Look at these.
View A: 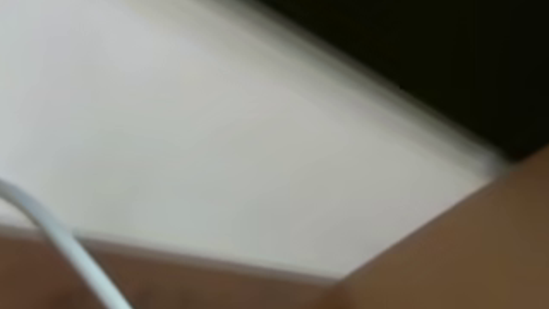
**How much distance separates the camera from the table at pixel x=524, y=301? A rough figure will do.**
Approx. 96 cm.

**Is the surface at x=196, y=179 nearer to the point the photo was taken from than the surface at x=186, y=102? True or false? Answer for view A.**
False.

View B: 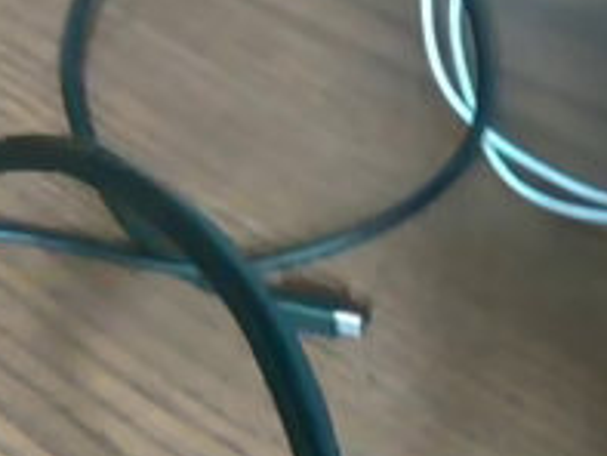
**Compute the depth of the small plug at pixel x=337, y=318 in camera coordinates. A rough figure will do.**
Approx. 28 cm.

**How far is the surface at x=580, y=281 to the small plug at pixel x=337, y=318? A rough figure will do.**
Approx. 7 cm.

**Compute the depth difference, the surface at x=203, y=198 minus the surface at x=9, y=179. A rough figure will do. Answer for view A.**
Approx. 17 cm.

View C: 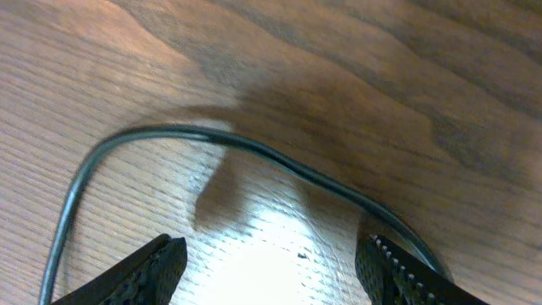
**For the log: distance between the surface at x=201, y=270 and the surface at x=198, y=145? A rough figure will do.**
Approx. 5 cm.

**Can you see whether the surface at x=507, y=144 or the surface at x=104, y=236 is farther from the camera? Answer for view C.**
The surface at x=104, y=236.

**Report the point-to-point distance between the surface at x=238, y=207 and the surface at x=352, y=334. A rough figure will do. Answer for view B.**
Approx. 5 cm.

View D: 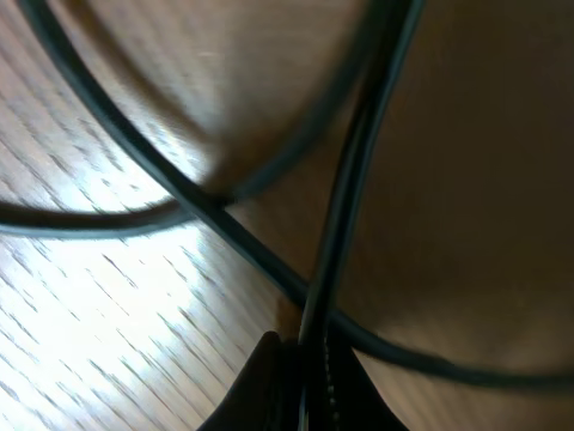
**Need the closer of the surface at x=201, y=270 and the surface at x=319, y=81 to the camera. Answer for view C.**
The surface at x=319, y=81.

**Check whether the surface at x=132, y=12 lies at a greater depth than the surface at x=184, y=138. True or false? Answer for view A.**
False.

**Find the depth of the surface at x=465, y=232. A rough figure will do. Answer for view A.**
Approx. 105 cm.

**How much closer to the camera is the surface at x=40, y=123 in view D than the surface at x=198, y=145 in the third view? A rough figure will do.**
2 cm.

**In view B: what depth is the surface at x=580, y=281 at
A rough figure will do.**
Approx. 28 cm.

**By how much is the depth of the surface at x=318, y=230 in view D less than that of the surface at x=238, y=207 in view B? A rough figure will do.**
20 cm.

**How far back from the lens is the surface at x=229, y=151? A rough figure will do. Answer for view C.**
Approx. 10 cm.

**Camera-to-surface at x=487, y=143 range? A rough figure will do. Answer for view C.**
Approx. 9 cm.

